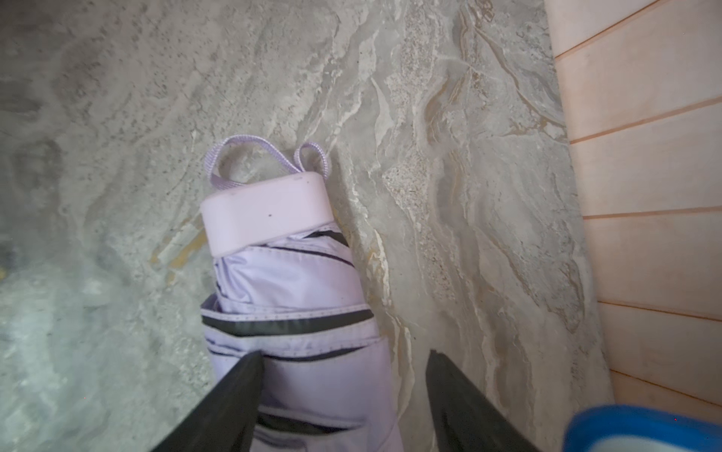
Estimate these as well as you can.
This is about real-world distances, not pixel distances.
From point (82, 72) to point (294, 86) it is 9 cm.
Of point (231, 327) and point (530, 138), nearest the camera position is point (231, 327).
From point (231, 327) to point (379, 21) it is 18 cm.
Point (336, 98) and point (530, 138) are 16 cm apart.
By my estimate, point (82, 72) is 11 cm from the camera.
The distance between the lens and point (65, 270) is 10 cm.
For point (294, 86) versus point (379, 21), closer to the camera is point (294, 86).
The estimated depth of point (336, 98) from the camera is 15 cm.
